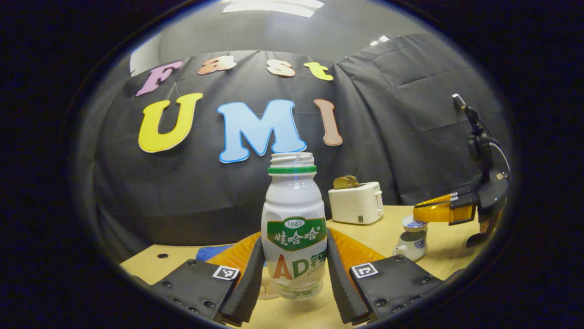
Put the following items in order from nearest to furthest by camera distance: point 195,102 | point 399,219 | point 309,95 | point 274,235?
point 274,235, point 399,219, point 195,102, point 309,95

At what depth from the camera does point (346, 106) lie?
0.799 metres

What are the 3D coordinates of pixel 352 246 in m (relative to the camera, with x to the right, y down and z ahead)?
(0.048, 0.072, 0.090)

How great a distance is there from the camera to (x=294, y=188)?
10.2 centimetres

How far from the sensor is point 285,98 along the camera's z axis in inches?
25.73

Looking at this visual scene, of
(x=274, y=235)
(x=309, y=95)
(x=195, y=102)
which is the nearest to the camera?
(x=274, y=235)

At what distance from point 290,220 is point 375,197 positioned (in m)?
0.467

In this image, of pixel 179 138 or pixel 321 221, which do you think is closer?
pixel 321 221

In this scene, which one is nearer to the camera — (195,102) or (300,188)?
(300,188)

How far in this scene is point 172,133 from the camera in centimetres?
44.1

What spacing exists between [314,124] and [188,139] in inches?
22.94

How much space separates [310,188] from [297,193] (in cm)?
1.2

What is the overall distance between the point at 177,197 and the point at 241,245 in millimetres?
518

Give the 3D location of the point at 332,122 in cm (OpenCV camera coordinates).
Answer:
(21.9, -26.9, 72.8)

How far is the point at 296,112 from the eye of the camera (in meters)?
0.658

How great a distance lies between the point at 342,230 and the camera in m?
0.473

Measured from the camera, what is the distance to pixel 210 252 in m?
0.315

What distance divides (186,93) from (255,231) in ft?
2.626

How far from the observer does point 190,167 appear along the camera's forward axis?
45.6 centimetres

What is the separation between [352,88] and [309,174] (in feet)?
3.434

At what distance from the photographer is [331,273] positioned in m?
0.072

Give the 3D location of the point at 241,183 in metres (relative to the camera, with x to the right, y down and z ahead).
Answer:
(-0.188, 0.070, 0.509)

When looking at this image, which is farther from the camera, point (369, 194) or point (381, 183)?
point (381, 183)
